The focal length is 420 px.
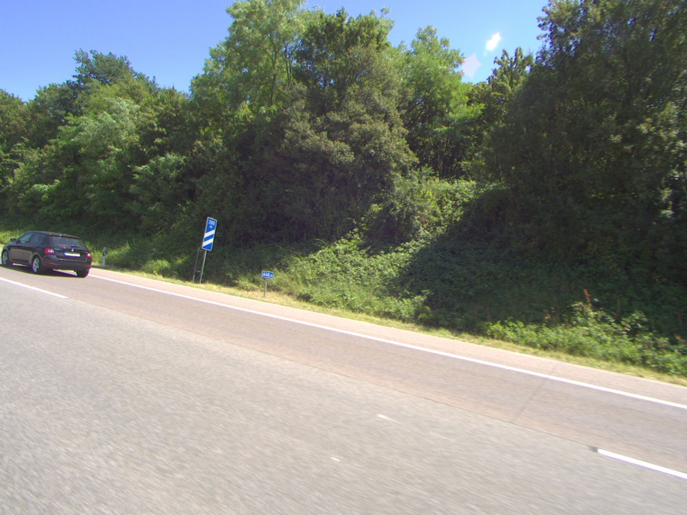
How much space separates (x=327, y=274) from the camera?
1947 cm

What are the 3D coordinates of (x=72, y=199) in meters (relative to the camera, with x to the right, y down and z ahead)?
(-22.54, -4.60, 35.63)

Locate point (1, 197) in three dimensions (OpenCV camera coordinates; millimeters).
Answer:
(-34211, -5735, 42868)

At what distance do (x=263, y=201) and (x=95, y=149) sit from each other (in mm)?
14991

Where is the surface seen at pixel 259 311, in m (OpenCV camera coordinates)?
(-2.49, 1.55, 12.52)

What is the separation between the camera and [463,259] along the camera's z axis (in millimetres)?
18458

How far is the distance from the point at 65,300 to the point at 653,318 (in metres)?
16.1

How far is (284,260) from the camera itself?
21.2 meters

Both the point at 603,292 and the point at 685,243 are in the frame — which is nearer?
the point at 685,243

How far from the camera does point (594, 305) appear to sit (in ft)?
47.1

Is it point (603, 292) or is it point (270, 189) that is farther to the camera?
point (270, 189)

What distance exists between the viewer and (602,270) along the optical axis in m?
14.9

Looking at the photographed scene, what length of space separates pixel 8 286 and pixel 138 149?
21085mm

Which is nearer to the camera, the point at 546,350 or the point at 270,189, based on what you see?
the point at 546,350

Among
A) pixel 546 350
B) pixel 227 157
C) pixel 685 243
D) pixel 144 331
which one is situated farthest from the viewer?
pixel 227 157

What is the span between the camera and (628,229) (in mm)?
14822

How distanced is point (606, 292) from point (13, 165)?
164 ft

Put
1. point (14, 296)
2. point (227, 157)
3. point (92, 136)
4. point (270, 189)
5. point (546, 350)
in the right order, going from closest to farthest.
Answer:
point (14, 296) < point (546, 350) < point (270, 189) < point (227, 157) < point (92, 136)

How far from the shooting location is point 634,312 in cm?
1341

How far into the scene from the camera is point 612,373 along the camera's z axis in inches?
381

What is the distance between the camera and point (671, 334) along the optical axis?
12.4 m

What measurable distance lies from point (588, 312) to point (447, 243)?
7.28 metres

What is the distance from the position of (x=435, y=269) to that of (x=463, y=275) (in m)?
1.34
